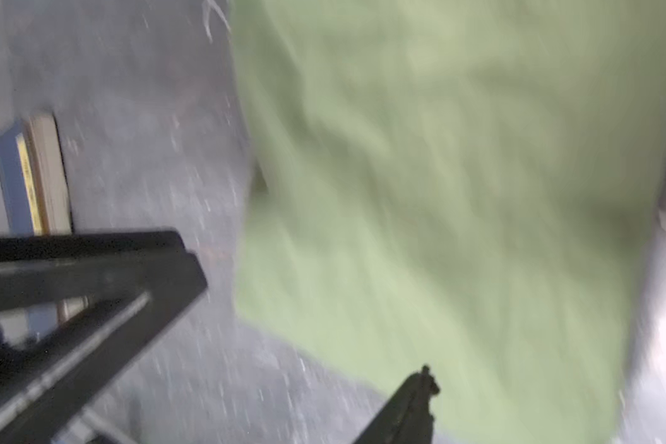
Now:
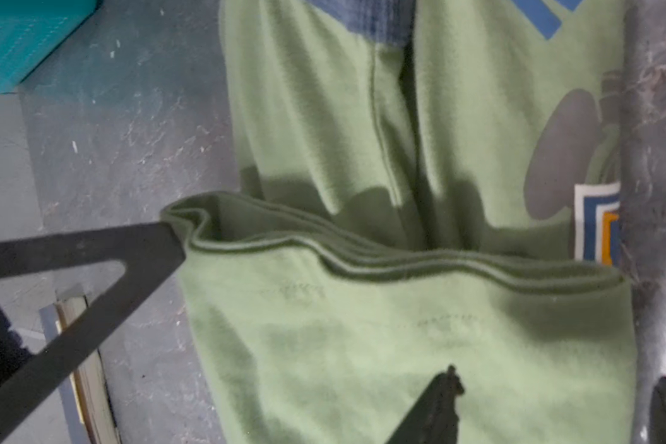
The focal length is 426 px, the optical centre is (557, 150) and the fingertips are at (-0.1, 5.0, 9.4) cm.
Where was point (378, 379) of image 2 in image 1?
[436, 70]
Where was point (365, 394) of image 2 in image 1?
[419, 90]
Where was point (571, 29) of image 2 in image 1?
out of view
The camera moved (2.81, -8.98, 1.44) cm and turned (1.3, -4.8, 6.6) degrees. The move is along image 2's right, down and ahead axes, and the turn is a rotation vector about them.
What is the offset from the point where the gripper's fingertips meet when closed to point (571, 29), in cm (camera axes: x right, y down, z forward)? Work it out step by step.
Match in image 1: out of view, so can't triangulate
Depth ≈ 11.6 cm
Right of the camera ≈ 0.4 cm
Down from the camera ≈ -3.1 cm
Offset = (right, down, depth) - fingertips = (0.4, -3.1, 11.6) - (-0.1, 5.0, 9.4) = (0.5, -8.1, 2.2) cm
If I closed now, would that point be between the fingertips? no
